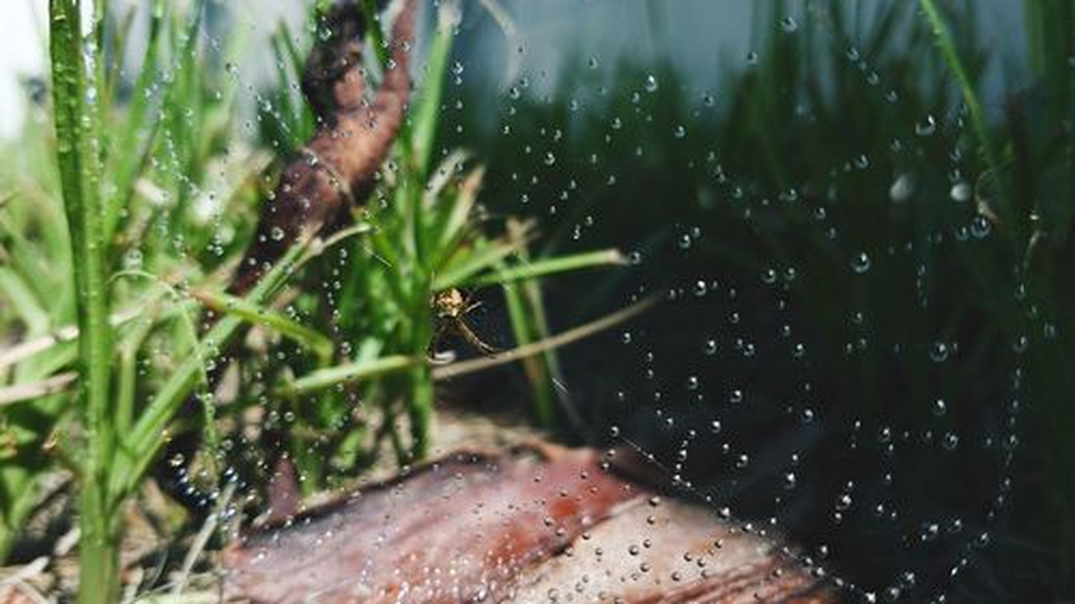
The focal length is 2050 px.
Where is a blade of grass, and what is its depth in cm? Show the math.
Location: (551, 267)
Edge pixels: (461, 282), (622, 254)
Apparent size = sqrt((622 - 461)^2 + (282 - 254)^2) = 163 px
True size: about 2.6 cm
Distance from the camera = focal length * true size / apparent size = 2050 * 2.6 / 163 = 32.7 cm
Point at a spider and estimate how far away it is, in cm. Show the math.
Location: (454, 319)
Edge pixels: (437, 293), (482, 353)
Apparent size = sqrt((482 - 437)^2 + (353 - 293)^2) = 75 px
True size: about 1.2 cm
Distance from the camera = focal length * true size / apparent size = 2050 * 1.2 / 75 = 32.8 cm
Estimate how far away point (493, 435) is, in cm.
32.8
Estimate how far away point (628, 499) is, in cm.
30.9
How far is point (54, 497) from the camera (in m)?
0.324
